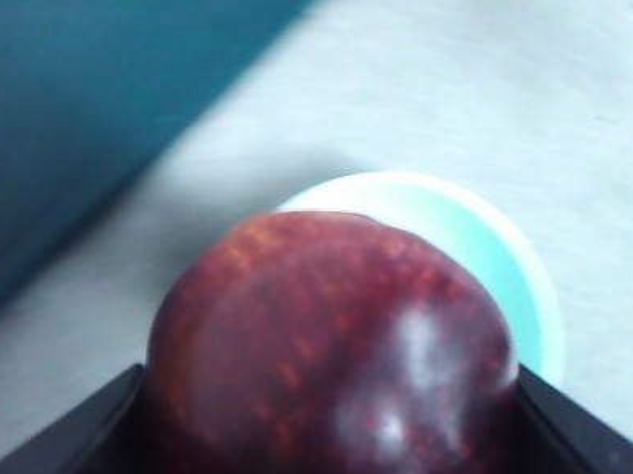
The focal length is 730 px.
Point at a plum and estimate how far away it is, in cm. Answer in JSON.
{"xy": [331, 407], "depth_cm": 9.0}
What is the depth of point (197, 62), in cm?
33.7
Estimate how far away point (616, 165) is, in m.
0.36
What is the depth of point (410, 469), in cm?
9.0
